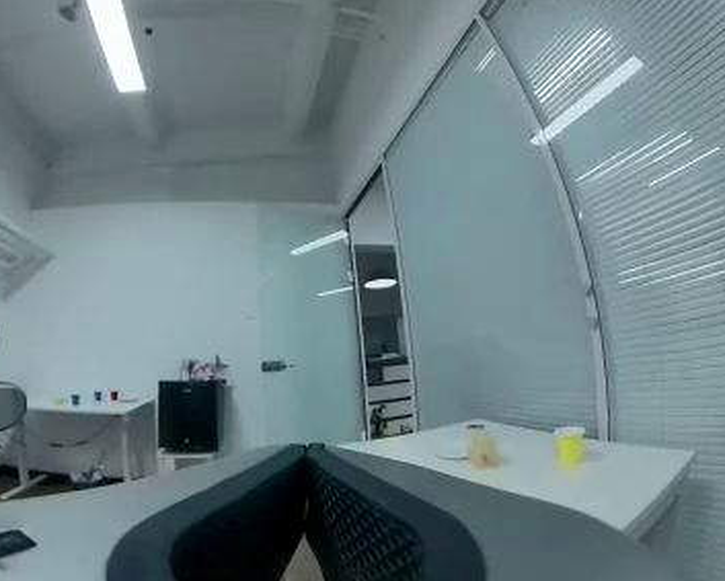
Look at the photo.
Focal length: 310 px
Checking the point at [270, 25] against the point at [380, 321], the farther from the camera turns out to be the point at [380, 321].
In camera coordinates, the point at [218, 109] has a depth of 2.6 m.
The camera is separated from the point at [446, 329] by 1.5 m.
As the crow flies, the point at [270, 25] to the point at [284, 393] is 2.9 m.
